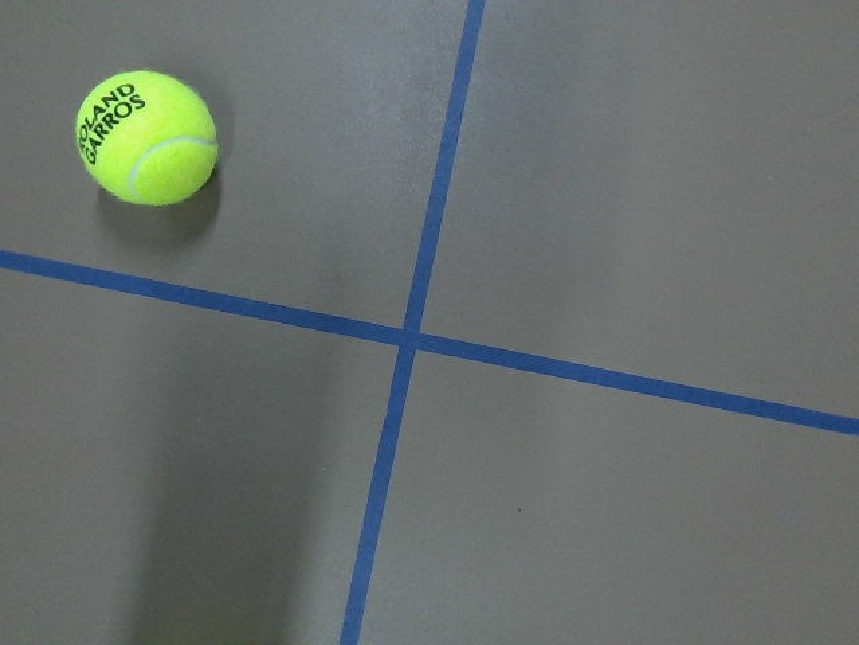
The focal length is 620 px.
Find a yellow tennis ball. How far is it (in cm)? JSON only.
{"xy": [148, 137], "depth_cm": 30.3}
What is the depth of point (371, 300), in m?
0.361
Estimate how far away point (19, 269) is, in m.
0.351
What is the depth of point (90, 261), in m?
0.354
